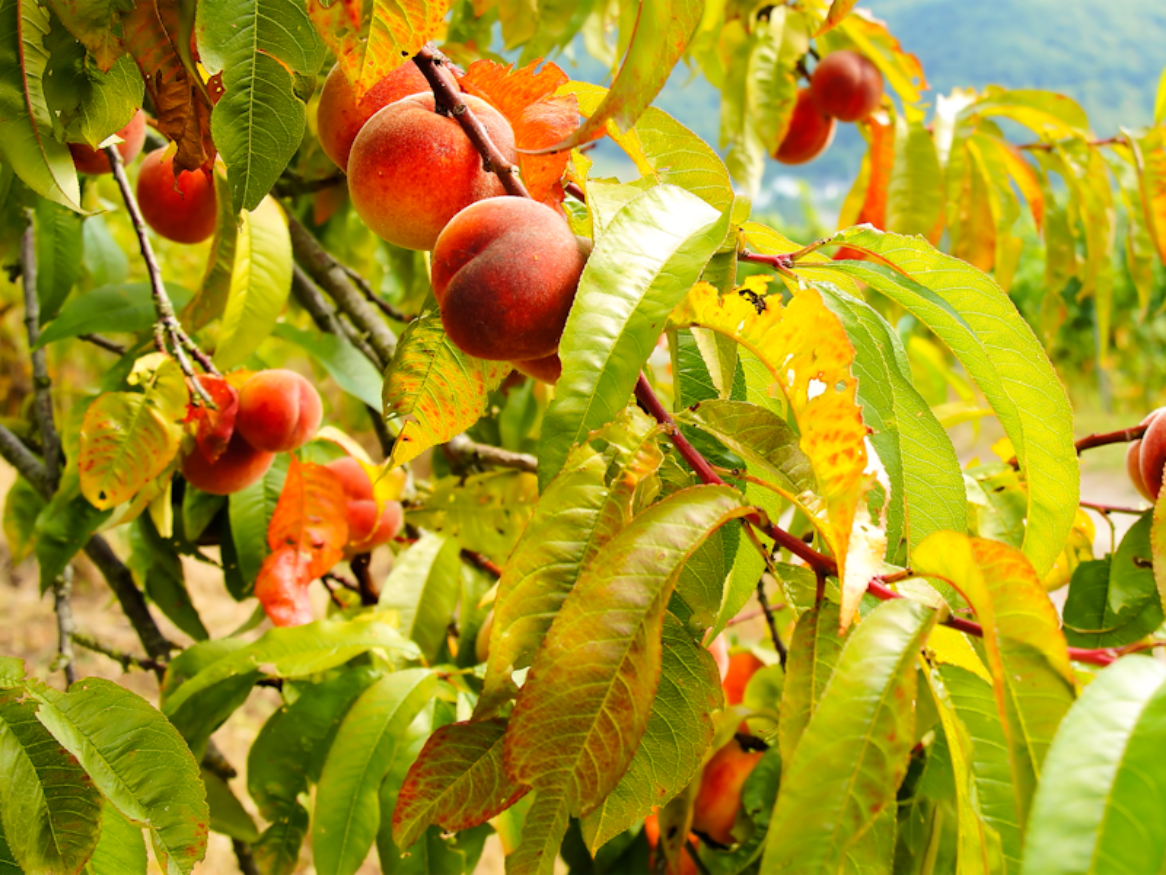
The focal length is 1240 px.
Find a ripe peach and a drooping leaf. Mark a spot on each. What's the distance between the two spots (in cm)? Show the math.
Ripe peach: pixel (421, 168), depth ≈ 45.2 cm
Drooping leaf: pixel (985, 365), depth ≈ 46.7 cm
Gap in the image plane ≈ 22.2 cm
Depth gap = 46.7 − 45.2 = 1.5 cm
Total distance = √(gap in the image plane² + depth gap²) = √(22.2² + 1.5²) = 22.3 cm
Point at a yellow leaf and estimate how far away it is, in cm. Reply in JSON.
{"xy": [802, 385], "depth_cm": 40.5}
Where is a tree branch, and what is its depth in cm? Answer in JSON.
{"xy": [161, 296], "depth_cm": 71.2}
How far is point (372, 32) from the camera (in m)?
0.411
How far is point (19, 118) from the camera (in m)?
0.474
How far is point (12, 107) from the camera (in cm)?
46.9
